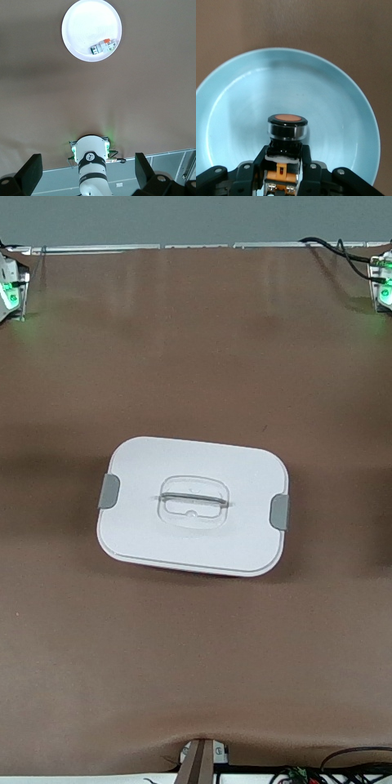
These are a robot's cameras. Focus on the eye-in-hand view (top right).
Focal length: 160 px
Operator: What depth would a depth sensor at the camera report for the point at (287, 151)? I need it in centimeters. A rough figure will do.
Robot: It's about 13 centimeters away.
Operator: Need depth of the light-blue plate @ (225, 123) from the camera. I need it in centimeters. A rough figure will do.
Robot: Depth: 16 centimeters.
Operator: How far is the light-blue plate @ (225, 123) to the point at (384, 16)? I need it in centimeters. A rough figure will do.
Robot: My estimate is 19 centimeters.
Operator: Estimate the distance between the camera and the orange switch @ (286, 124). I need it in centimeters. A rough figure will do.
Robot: Estimated at 13 centimeters.
